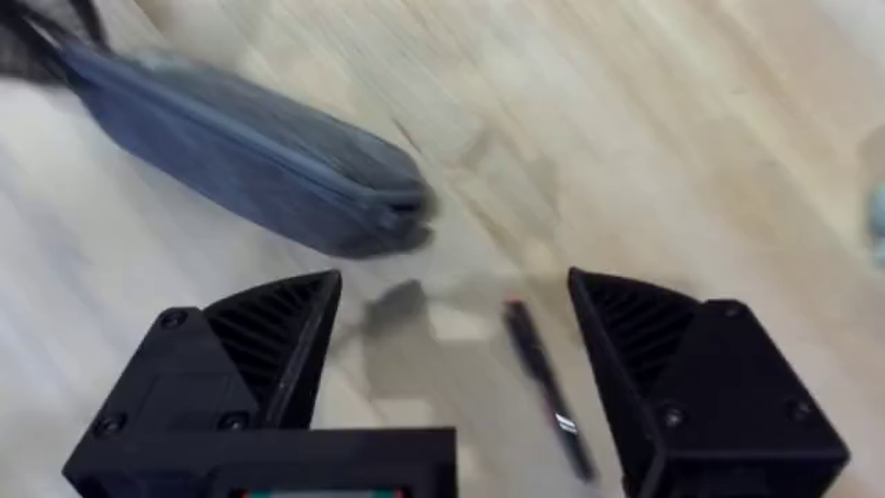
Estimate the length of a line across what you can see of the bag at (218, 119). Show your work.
Real size ≈ 7.4 cm
Edges: (190, 186), (237, 76)
Apparent size = sqrt((237 - 190)^2 + (186 - 76)^2) = 120 px
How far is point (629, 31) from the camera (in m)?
0.351
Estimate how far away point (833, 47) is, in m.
0.345
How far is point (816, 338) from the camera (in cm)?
34.0
